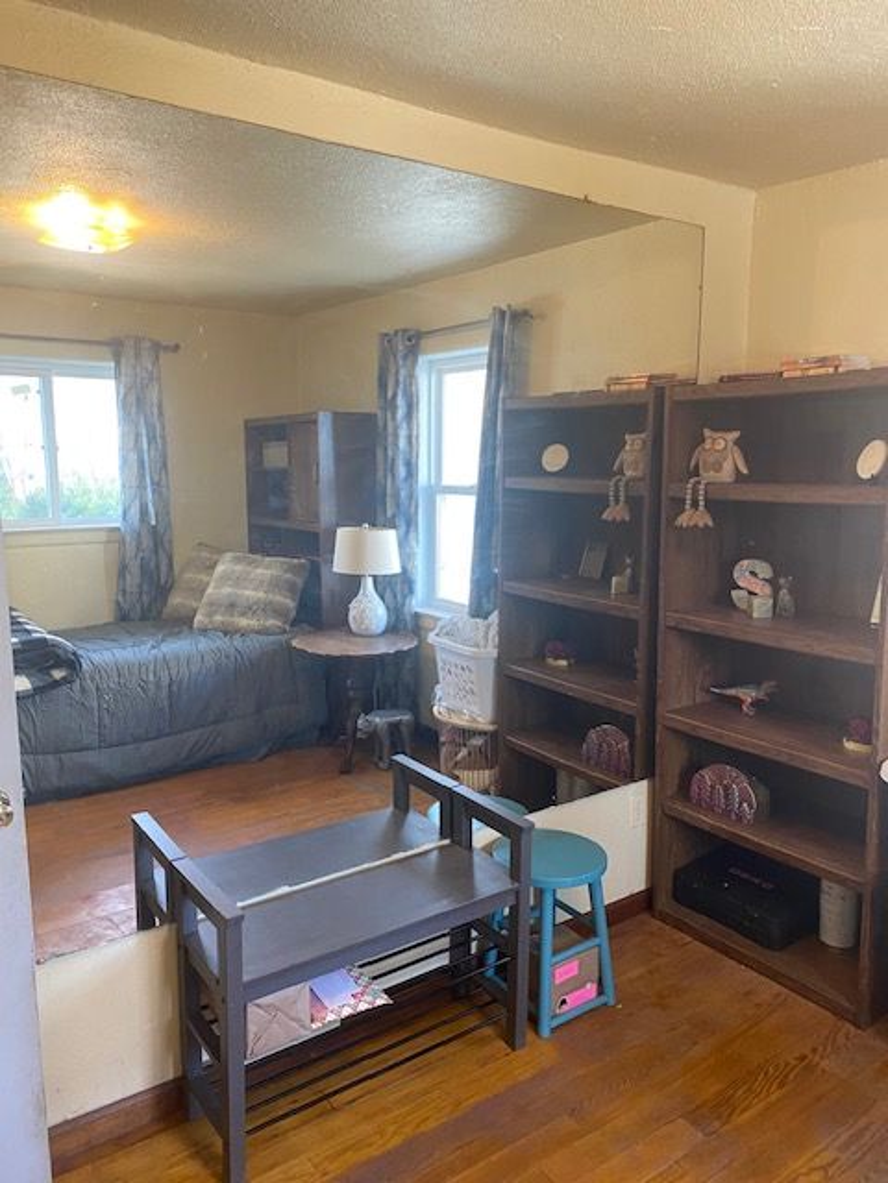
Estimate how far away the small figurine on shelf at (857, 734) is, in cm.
229.7
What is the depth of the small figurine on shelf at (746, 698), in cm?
266.2
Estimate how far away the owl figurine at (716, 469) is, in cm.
253.5
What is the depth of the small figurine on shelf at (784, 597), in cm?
257.8
